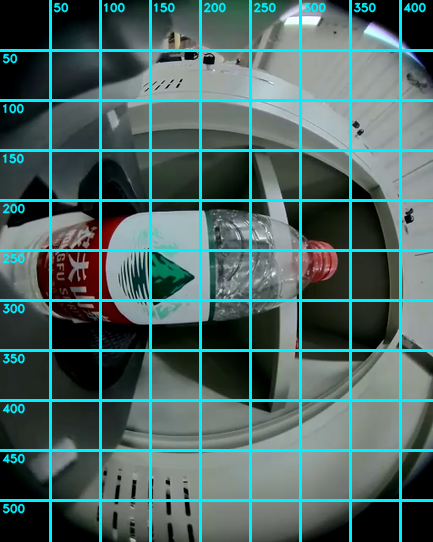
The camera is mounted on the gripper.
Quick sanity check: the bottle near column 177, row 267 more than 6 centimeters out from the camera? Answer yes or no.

No.

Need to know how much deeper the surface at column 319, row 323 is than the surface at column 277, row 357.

17.4 centimeters more distance.

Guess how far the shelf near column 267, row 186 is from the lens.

It's 10.8 centimeters away.

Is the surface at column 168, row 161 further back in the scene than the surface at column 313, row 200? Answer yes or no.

No.

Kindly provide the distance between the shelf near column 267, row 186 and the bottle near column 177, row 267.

Around 12.1 centimeters.

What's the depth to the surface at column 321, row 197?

The surface at column 321, row 197 sits about 19.5 centimeters away.

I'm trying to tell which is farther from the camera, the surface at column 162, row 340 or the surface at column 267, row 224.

Looks like the surface at column 162, row 340.

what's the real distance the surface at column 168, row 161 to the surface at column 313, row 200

Around 27.8 centimeters, point to point.

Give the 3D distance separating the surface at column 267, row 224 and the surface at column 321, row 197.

I get 25.8 centimeters.

